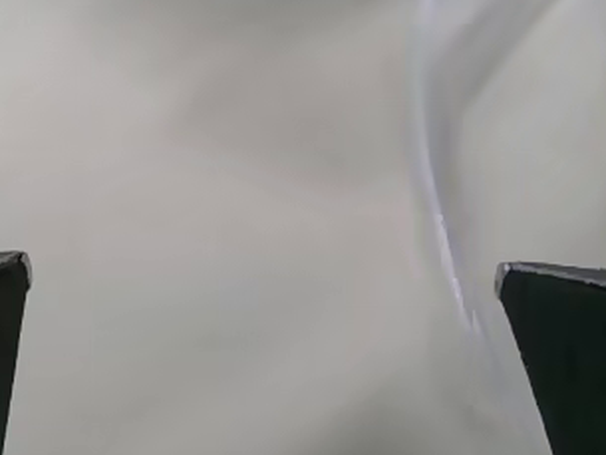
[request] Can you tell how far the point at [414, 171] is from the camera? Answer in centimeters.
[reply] About 22.4 cm from the camera.
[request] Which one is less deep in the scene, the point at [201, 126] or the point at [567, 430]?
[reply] Looks like the point at [567, 430].
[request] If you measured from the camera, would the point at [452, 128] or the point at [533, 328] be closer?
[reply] The point at [533, 328] is nearer.
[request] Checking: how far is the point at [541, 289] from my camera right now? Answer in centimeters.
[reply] 9.7 cm from the camera.
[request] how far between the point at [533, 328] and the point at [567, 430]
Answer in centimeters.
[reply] 1.4 cm or so.
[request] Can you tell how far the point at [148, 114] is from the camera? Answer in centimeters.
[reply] The point at [148, 114] sits about 23.4 cm away.
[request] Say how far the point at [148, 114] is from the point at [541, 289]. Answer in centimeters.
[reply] Roughly 16.1 cm in a straight line.
